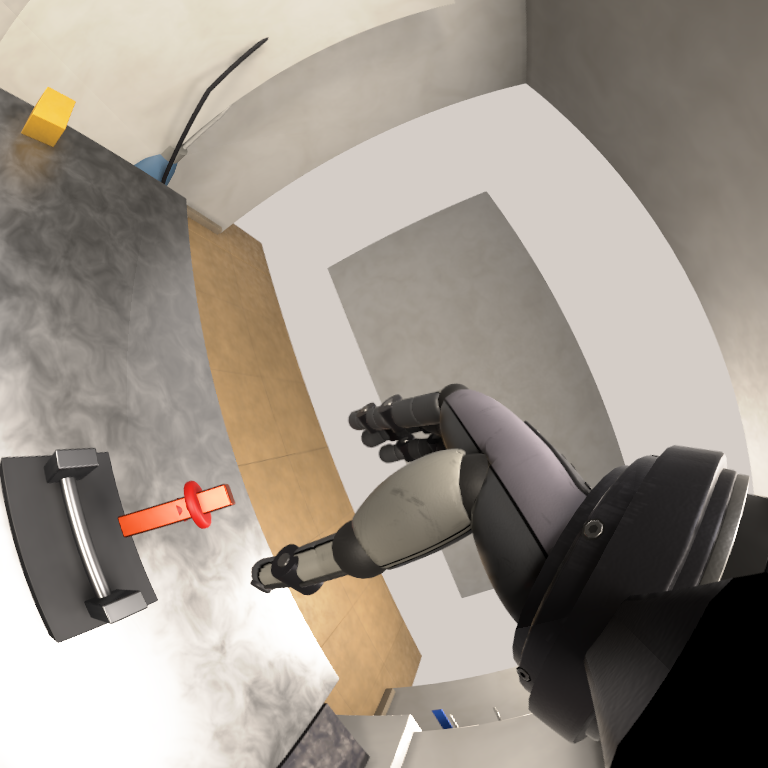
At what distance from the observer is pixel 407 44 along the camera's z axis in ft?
4.278

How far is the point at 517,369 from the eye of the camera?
14.603 ft

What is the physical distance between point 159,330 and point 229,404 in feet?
4.720

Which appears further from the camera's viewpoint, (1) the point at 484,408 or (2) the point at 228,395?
(2) the point at 228,395

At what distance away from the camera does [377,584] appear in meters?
2.423

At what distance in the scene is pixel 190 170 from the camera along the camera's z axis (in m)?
1.688

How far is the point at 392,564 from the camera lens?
80 mm

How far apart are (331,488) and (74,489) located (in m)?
2.445

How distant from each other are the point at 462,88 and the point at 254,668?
3207mm

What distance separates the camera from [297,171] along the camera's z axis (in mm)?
2171

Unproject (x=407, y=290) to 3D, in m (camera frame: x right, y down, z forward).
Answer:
(0.369, -1.470, 5.001)

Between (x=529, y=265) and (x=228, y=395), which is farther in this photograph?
(x=529, y=265)

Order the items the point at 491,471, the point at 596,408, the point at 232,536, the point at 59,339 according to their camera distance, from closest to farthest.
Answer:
the point at 491,471, the point at 59,339, the point at 232,536, the point at 596,408

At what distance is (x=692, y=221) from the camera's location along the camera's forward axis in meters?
1.119

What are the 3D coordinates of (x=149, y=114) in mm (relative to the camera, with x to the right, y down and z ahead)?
(-1209, -1390, 960)

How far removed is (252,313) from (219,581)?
2.432 metres

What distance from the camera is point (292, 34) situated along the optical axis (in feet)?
2.938

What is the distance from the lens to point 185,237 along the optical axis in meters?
0.664

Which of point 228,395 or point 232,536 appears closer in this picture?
point 232,536

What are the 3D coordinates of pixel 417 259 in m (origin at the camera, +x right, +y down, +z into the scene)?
(0.539, -2.001, 4.992)

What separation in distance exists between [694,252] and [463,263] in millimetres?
3766

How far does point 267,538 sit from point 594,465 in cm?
444.4

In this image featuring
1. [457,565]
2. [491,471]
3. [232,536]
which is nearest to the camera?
[491,471]
